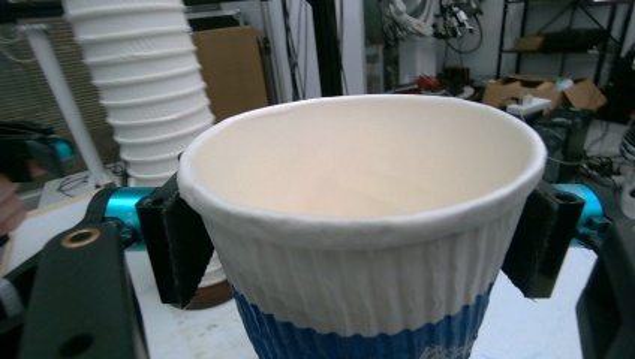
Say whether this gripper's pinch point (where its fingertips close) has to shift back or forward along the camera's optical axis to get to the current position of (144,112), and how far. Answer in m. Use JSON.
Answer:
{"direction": "forward", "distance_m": 0.123}

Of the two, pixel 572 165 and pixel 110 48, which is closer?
pixel 110 48

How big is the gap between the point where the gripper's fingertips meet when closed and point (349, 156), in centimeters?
1.8

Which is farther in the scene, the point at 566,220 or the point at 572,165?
the point at 572,165

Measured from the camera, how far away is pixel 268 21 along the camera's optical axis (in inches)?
77.10

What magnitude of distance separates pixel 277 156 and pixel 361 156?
26 millimetres

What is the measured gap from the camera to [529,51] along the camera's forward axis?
9.118ft

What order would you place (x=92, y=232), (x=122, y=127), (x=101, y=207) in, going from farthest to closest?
(x=122, y=127)
(x=101, y=207)
(x=92, y=232)

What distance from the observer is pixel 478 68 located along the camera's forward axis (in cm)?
319.9

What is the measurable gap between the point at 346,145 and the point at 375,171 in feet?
0.040

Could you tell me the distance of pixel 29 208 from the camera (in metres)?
1.997

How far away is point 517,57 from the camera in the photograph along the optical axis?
3.049m

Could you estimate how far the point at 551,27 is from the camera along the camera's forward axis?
270.6 centimetres

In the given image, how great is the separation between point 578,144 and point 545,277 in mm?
1855

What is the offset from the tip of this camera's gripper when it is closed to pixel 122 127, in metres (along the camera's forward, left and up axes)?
(0.128, 0.154, 0.044)

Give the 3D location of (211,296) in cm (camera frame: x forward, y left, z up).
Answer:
(29.7, 9.7, -10.8)

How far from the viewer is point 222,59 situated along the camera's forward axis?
6.103 feet

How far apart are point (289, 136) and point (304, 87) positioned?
1.367 m

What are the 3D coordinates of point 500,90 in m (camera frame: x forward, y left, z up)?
(2.356, -1.334, 0.644)

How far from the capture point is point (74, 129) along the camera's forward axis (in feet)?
6.149

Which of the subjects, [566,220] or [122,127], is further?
[122,127]

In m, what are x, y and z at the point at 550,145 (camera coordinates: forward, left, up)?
(1.498, -1.079, 0.153)

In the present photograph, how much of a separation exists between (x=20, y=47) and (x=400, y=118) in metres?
2.535

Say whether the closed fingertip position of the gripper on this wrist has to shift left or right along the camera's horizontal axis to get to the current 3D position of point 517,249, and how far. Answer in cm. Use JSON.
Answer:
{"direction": "right", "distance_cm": 4.2}

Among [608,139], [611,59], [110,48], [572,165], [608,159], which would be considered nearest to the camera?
[110,48]

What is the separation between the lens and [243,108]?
199.0 centimetres

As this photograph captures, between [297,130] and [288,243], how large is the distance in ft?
0.168
